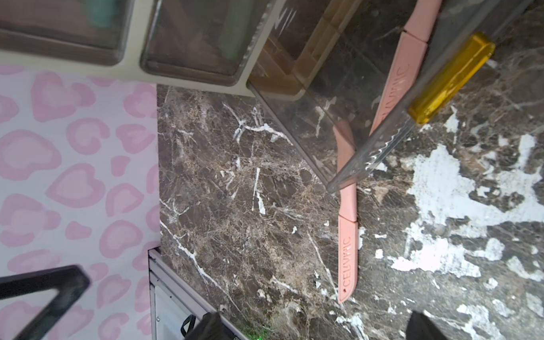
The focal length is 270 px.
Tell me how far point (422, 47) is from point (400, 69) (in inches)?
0.74

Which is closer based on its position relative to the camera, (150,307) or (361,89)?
(361,89)

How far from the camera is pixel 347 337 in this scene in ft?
0.871

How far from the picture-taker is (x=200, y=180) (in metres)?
0.436

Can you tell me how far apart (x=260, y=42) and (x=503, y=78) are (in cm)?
16.5

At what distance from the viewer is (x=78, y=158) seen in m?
0.501

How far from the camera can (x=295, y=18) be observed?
0.269 m

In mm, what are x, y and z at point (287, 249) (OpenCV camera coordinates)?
(21, 88, 315)

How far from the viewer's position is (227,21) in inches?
6.83

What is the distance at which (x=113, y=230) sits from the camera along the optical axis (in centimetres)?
55.9

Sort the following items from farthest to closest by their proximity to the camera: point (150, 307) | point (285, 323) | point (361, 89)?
point (150, 307) → point (285, 323) → point (361, 89)

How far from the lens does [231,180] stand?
379 mm

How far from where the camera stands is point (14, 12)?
0.134 m

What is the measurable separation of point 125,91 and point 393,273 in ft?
1.706

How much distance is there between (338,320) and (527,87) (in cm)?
25.0

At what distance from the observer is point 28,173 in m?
0.466

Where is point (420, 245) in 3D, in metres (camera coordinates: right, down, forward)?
(0.123, 0.058, 0.202)

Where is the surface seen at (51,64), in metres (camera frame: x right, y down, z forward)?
(-0.101, -0.046, 0.143)

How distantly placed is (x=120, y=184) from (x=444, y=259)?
1.808 feet

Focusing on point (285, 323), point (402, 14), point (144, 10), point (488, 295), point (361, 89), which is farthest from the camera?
point (285, 323)

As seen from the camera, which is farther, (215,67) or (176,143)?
(176,143)

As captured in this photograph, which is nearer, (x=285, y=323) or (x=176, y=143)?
(x=285, y=323)

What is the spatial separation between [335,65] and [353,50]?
21mm
